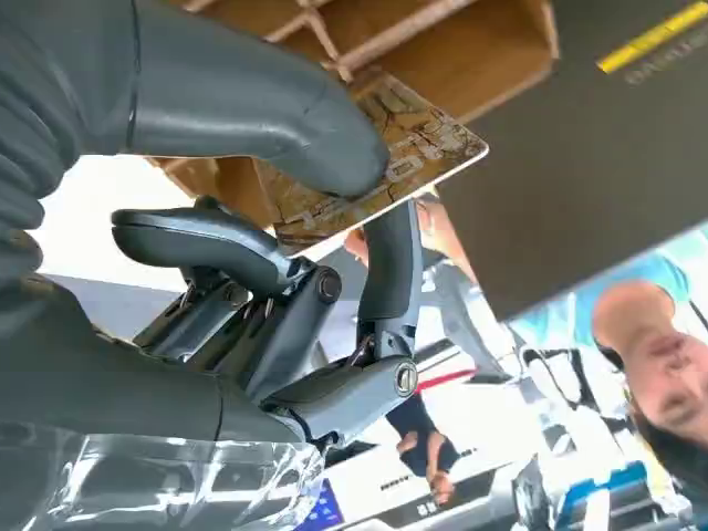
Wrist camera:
(1) How much larger is the depth of the surface at (x=74, y=209) than that of the surface at (x=651, y=120)? (in inches)
Solution: 4.7 in.
(2) Which one is closer to the lens, the surface at (x=104, y=273) or the surface at (x=705, y=138), in this image?
Solution: The surface at (x=705, y=138) is the nearer one.
(3) Depth reading at the surface at (x=679, y=176)? (in inches)
Solution: It's 10.5 in away.
(4) Please report the distance between the lens and the surface at (x=646, y=74). (in inches)
Solution: Its depth is about 11.9 in.
